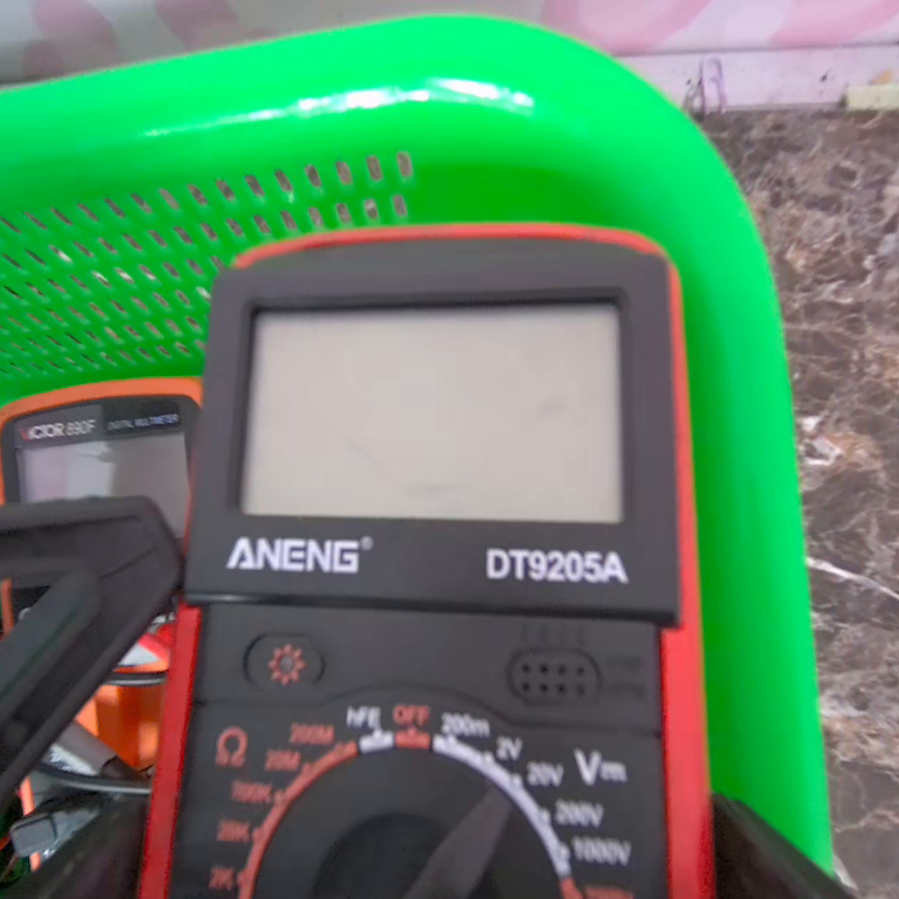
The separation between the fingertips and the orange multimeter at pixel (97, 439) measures 0.143 m.
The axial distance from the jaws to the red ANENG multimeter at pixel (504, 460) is 0.016 m.
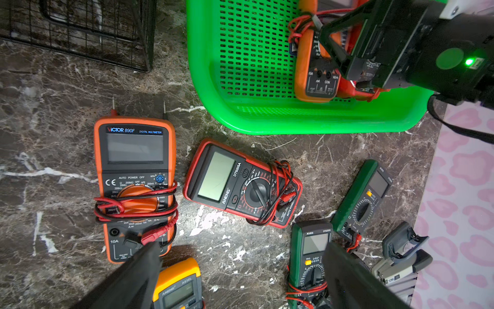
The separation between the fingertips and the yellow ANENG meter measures 0.219 m.
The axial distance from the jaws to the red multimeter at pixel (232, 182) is 0.144 m.
